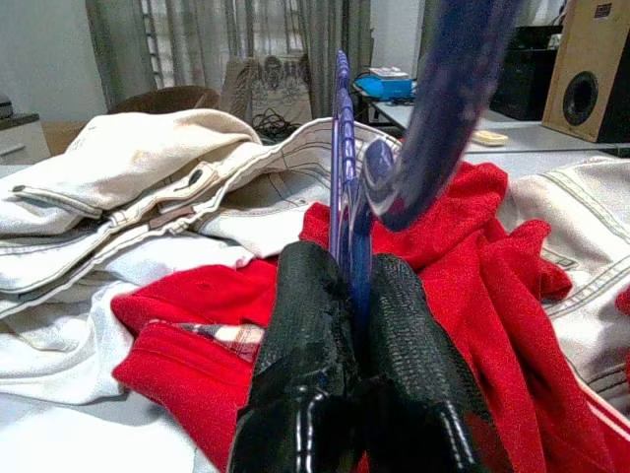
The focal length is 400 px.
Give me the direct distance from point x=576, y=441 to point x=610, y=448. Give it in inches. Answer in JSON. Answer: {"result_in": 0.7}
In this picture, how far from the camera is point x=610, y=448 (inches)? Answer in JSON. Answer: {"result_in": 6.3}
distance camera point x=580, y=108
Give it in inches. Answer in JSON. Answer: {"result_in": 32.3}
